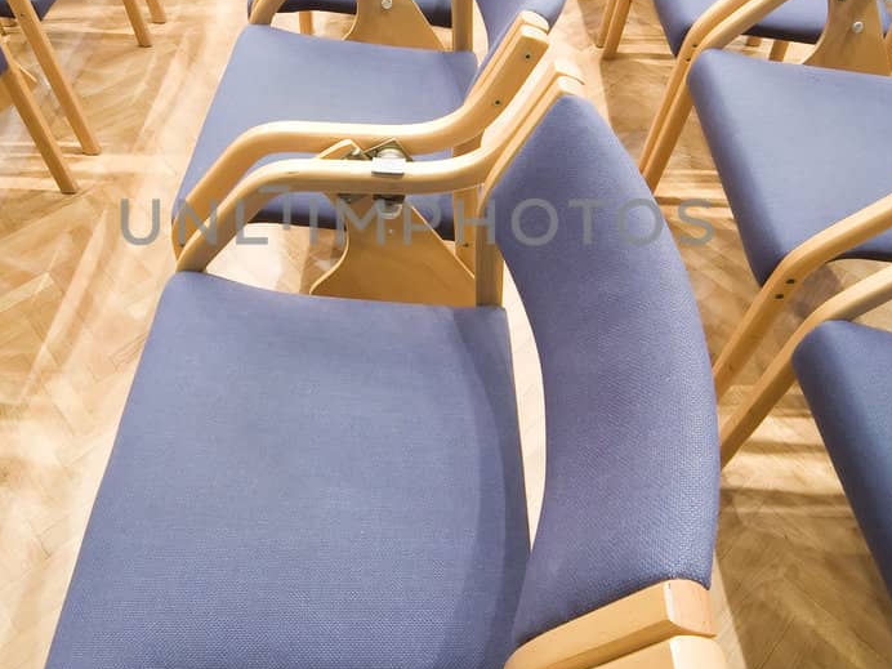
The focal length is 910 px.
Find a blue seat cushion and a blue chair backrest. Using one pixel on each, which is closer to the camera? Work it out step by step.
Blue seat cushion: at (298, 504), depth ≈ 82.9 cm
Blue chair backrest: at (607, 374), depth ≈ 67.0 cm
Comparison: 67.0 < 82.9
Answer: blue chair backrest
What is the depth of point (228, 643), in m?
0.738
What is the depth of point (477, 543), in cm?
81.4
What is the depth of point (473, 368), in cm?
95.5
